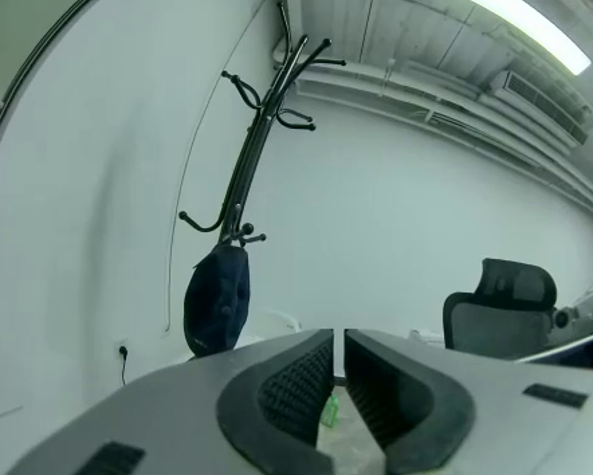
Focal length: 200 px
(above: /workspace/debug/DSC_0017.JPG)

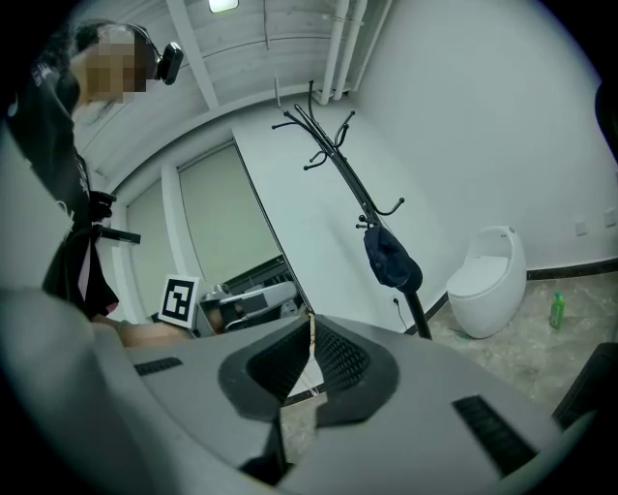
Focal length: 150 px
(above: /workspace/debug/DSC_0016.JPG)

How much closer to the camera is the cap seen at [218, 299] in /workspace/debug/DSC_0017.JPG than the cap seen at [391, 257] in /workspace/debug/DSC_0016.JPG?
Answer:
0.07 m.
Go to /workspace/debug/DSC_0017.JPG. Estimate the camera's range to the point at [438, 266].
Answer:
Roughly 1.58 m.
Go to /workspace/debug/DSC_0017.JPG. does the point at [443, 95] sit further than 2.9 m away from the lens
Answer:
No.
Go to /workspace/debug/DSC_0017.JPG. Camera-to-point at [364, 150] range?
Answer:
Roughly 1.75 m.
